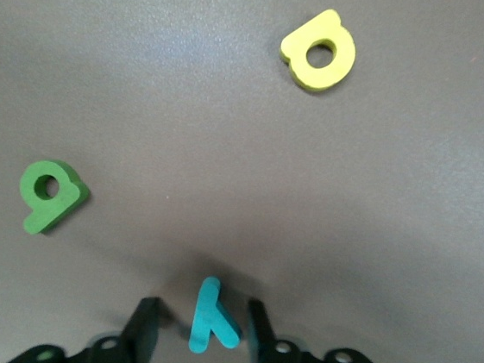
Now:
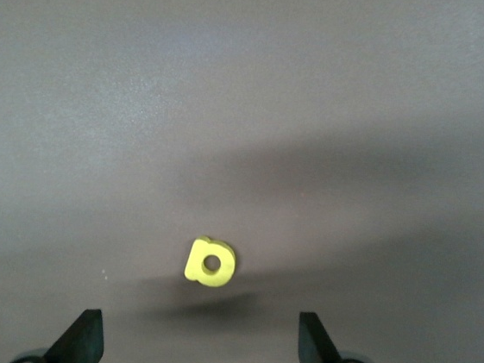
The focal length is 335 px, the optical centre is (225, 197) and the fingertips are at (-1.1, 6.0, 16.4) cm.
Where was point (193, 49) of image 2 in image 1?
out of view
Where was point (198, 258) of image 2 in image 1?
[308, 37]
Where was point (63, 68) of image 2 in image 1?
out of view
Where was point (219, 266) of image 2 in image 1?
[328, 64]
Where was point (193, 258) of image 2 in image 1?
[302, 34]
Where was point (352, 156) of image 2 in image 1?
out of view
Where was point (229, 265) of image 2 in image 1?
[342, 68]
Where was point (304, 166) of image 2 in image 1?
out of view
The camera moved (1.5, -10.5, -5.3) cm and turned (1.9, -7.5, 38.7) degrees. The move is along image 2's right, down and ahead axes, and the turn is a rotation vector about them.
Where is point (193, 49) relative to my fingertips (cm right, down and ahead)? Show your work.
Match in image 1: out of view, so can't triangulate
Estimated depth ≈ 16.7 cm
Right of the camera = (x - centre x) × depth / focal length = (193 - 225) × 16.7 / 335 = -1.6 cm
Down from the camera = (y - centre y) × depth / focal length = (49 - 197) × 16.7 / 335 = -7.4 cm
From the fingertips = (right, down, depth) - fingertips = (-1.6, -7.4, 16.7) - (-1.1, 6.0, 16.4) = (-0.5, -13.4, 0.3) cm
Between the fingers? no
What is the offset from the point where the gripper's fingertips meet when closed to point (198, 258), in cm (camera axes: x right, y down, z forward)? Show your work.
Match in image 1: (308, 37)
Lens distortion: small
Corrected for the turn = (308, 37) rotated by (-1.9, 7.5, -38.7) degrees = (234, 16)
Shift in y = 16 - 258 = -242 px
Pixels from centre = 16 - 197 = -181 px
Depth = (focal length × move down - pixels from centre × move ahead) / shift = (335 × (-10.5) - (-181) × (-5.3)) / (-242) = (-3517.5 - 959.3) / (-242) = -4476.8 / (-242) = 18.5 cm
Right of the camera = (x - centre x) × depth / focal length = (198 - 225) × 18.5 / 335 = -1.5 cm
Down from the camera = (y - centre y) × depth / focal length = (258 - 197) × 18.5 / 335 = 3.4 cm
From the fingertips = (right, down, depth) - fingertips = (-1.5, 3.4, 18.5) - (-1.1, 6.0, 16.4) = (-0.4, -2.6, 2.1) cm
Between the fingers? no
